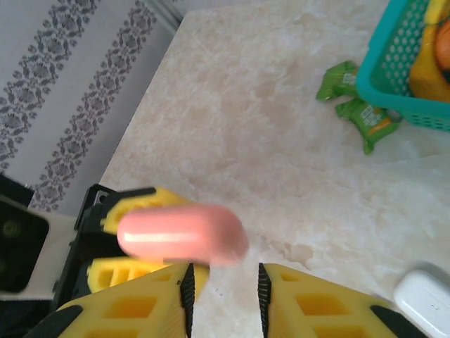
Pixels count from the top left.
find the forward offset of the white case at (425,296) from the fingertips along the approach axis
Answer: 11.2 centimeters ahead.
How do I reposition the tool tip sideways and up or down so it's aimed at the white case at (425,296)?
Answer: Just 18.9 centimeters to the right and 14.5 centimeters down.
